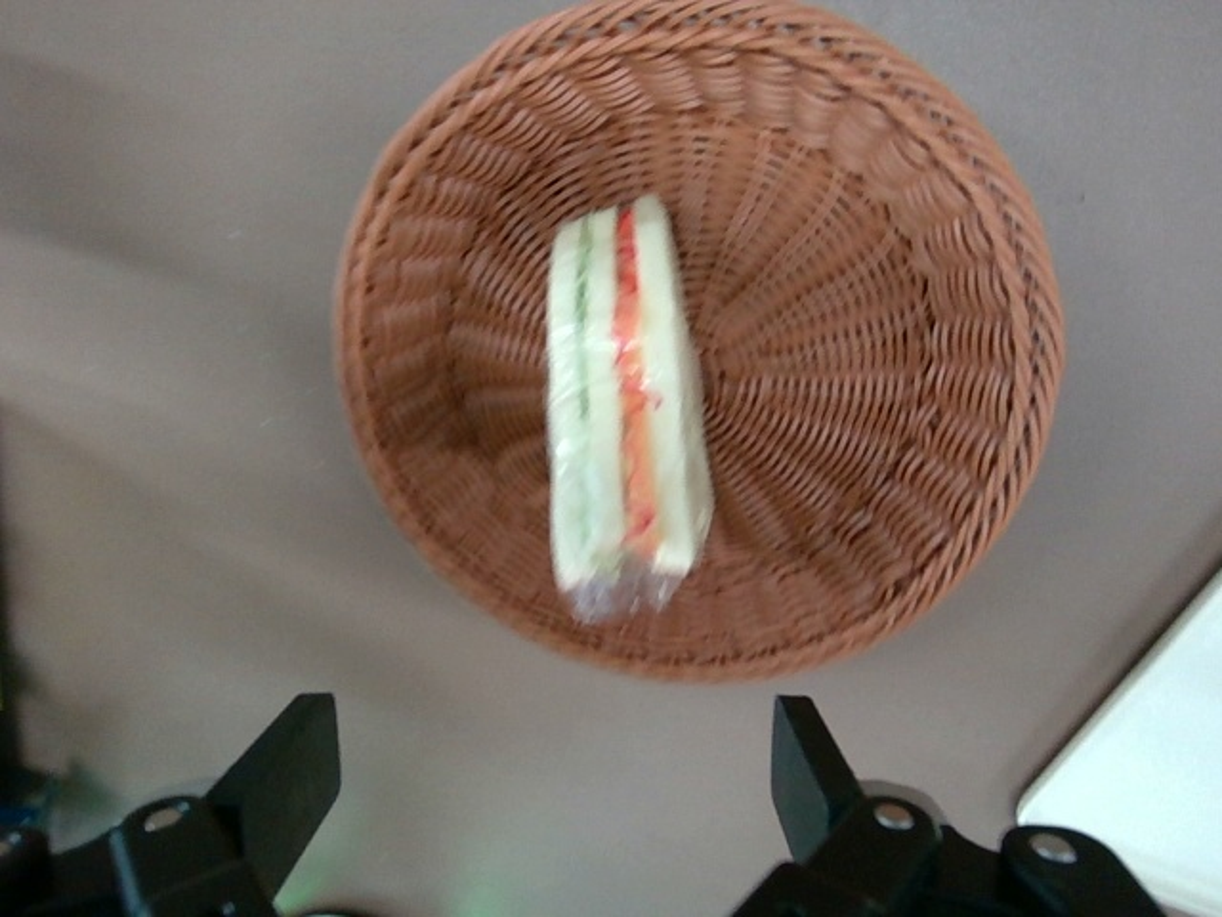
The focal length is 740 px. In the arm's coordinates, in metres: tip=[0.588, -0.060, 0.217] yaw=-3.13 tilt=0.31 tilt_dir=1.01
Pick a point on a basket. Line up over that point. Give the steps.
Basket: at (898, 383)
Going straight down, the gripper lands at: (629, 498)
Offset right in the picture: about 0.105 m
Offset up in the picture: about 0.014 m
Picture right, in the arm's axes = (cos(yaw), sin(yaw)) = (cos(-3.13), sin(-3.13)) = (-1.000, -0.012)
Picture up, in the arm's axes = (-sin(yaw), cos(yaw)) = (0.012, -1.000)
Move = offset right * picture right + offset up * picture up = 0.105 * (-1.000, -0.012) + 0.014 * (0.012, -1.000) = (-0.105, -0.015) m
Goal = tip + move = (0.588, -0.060) + (-0.105, -0.015) = (0.483, -0.075) m
Length of the move = sqrt((-0.105)^2 + (-0.015)^2) = 0.106 m
Lined up to begin with (within 0.02 m)? 0.106 >= 0.02, so no
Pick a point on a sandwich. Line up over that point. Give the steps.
Sandwich: at (629, 411)
Going straight down, the gripper lands at: (629, 498)
Offset right in the picture: about -0.004 m
Offset up in the picture: about 0.025 m
Picture right, in the arm's axes = (cos(yaw), sin(yaw)) = (cos(-3.13), sin(-3.13)) = (-1.000, -0.012)
Picture up, in the arm's axes = (-sin(yaw), cos(yaw)) = (0.012, -1.000)
Move = offset right * picture right + offset up * picture up = -0.004 * (-1.000, -0.012) + 0.025 * (0.012, -1.000) = (0.004, -0.025) m
Goal = tip + move = (0.588, -0.060) + (0.004, -0.025) = (0.592, -0.085) m
Length of the move = sqrt(0.004^2 + (-0.025)^2) = 0.025 m
Lined up to begin with (within 0.02 m)? 0.025 >= 0.02, so no
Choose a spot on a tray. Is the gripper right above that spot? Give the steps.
Tray: at (1148, 755)
Going straight down, the gripper lands at: (629, 498)
Offset right in the picture: about 0.269 m
Offset up in the picture: about -0.195 m
Picture right, in the arm's axes = (cos(yaw), sin(yaw)) = (cos(-3.13), sin(-3.13)) = (-1.000, -0.012)
Picture up, in the arm's axes = (-sin(yaw), cos(yaw)) = (0.012, -1.000)
Move = offset right * picture right + offset up * picture up = 0.269 * (-1.000, -0.012) + (-0.195) * (0.012, -1.000) = (-0.271, 0.192) m
Goal = tip + move = (0.588, -0.060) + (-0.271, 0.192) = (0.317, 0.132) m
Length of the move = sqrt((-0.271)^2 + 0.192^2) = 0.332 m
Lined up (within 0.02 m)? 0.332 >= 0.02, so no
